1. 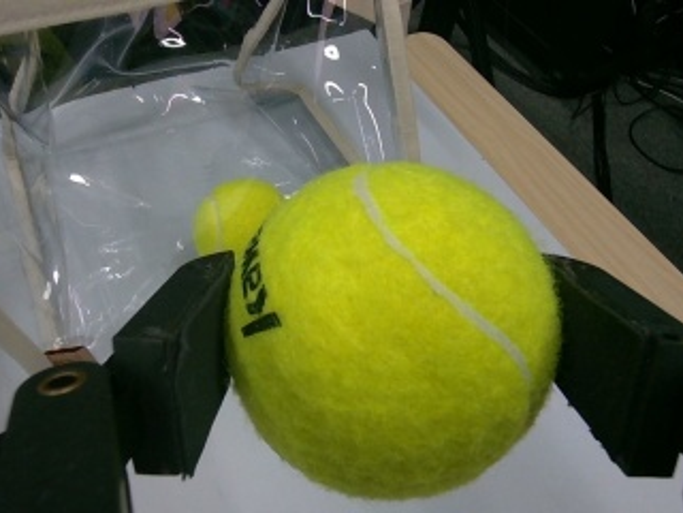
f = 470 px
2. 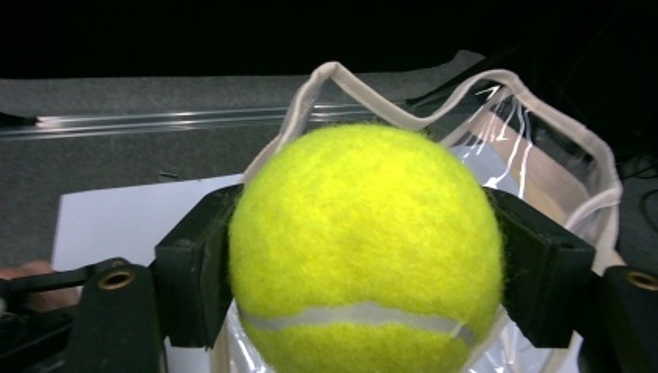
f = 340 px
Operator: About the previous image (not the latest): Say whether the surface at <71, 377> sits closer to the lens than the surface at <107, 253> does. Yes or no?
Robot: Yes.
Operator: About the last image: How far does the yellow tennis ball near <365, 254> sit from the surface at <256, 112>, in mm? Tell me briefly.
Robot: Around 1297 millimetres.
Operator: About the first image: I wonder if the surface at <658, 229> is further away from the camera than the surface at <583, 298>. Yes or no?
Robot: Yes.
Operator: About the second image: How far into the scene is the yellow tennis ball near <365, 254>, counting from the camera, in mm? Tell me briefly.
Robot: Estimated at 62 millimetres.
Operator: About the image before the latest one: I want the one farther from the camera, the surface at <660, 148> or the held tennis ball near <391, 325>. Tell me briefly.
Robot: The surface at <660, 148>.
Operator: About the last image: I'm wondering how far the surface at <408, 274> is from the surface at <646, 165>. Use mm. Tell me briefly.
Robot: Estimated: 1866 millimetres.
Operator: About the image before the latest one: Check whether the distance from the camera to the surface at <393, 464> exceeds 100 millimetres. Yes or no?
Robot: No.
